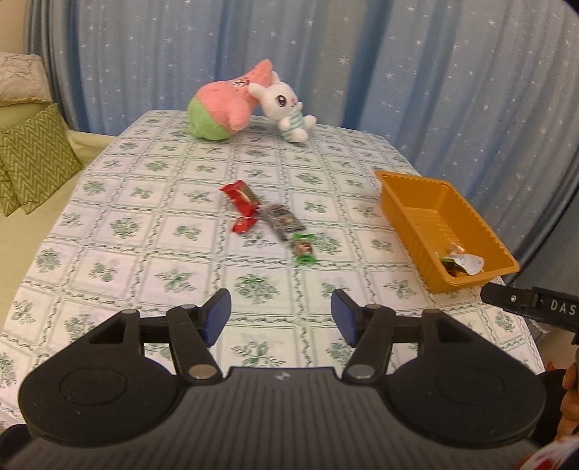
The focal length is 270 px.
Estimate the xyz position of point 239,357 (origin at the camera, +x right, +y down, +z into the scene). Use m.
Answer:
(-0.043, 0.129, 0.249)

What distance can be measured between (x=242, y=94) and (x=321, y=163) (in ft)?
0.779

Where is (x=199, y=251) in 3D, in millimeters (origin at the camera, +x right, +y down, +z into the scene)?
(-109, 29, 345)

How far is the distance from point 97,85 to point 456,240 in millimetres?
1434

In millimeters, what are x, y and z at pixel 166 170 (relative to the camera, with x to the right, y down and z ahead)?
(-216, -108, 464)

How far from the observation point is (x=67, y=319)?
22.5cm

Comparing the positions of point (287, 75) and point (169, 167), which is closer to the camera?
point (169, 167)

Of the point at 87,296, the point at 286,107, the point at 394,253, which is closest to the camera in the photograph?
the point at 87,296

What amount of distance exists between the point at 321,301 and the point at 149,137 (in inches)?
21.07

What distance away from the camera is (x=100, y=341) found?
7.0 cm

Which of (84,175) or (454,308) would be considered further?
(84,175)

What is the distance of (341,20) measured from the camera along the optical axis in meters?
0.603

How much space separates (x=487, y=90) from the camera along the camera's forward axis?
0.645 metres

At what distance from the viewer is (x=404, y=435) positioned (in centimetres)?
3.8

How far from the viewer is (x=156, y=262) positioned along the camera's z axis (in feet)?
1.039

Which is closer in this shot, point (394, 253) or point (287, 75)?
point (394, 253)

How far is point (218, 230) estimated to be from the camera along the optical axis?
380mm

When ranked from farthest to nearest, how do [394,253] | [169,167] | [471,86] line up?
[471,86]
[169,167]
[394,253]

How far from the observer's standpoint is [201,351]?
0.225 ft

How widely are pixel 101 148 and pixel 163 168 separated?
0.768 m

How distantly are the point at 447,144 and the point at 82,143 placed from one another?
59.24 inches

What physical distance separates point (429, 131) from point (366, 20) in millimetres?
452

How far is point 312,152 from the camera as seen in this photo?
62.4cm
